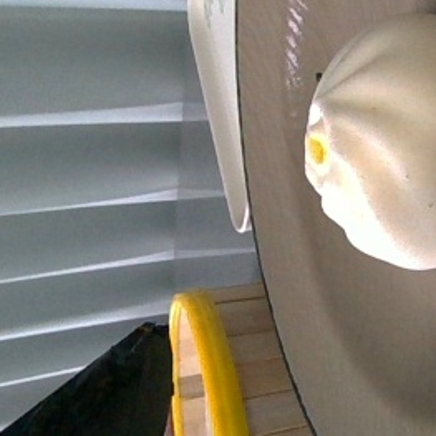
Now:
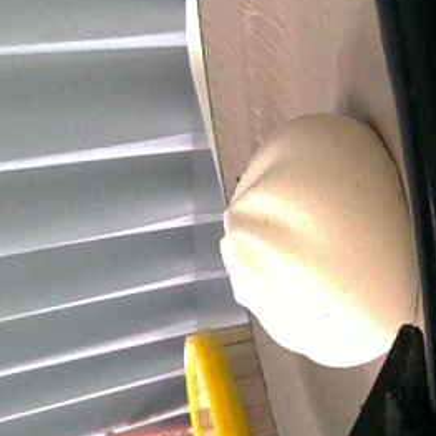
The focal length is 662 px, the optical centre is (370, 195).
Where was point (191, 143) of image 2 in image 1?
[181, 113]
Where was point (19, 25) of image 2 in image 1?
out of view
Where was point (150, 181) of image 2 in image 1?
[138, 150]
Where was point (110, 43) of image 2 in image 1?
[107, 1]
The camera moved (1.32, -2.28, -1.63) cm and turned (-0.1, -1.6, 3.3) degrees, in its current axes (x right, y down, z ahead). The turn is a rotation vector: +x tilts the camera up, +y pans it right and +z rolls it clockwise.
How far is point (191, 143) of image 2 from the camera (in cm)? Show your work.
Same point in image 1: (181, 113)
Lens distortion: small
Corrected for the turn = (181, 113) rotated by (0.1, 1.6, -3.3) degrees = (196, 123)
Shift in y = 123 - 143 = -20 px
Pixels from centre = 123 - 195 = -72 px
Depth = (focal length * move down - pixels from centre * move ahead) / shift = (662 * (-2.28) - (-72) * (-1.63)) / (-20) = (-1509.36 - 117.36) / (-20) = -1626.72 / (-20) = 81.3 cm
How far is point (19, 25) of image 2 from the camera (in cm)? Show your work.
Same point in image 1: out of view, so can't triangulate
Depth by eye ~ 62.1 cm
